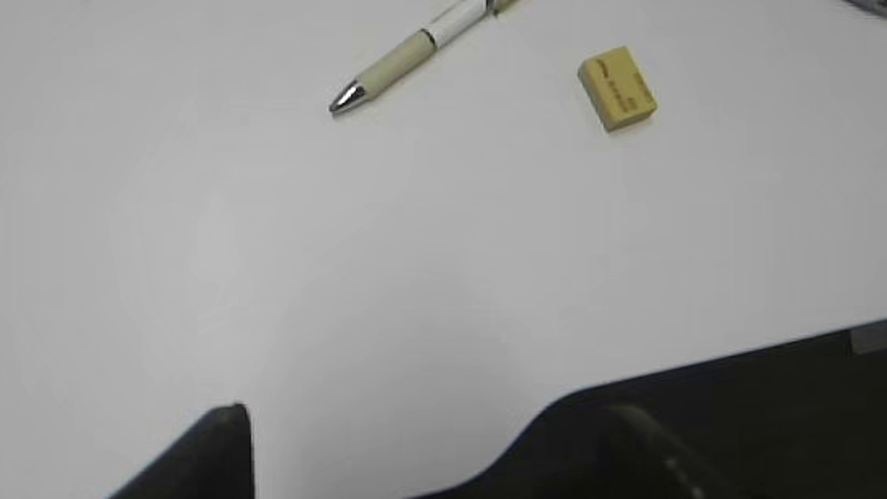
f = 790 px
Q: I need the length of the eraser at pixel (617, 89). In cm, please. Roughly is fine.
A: 3
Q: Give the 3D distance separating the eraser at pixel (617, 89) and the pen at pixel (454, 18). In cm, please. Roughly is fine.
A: 8
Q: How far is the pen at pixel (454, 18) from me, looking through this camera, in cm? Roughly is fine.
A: 35
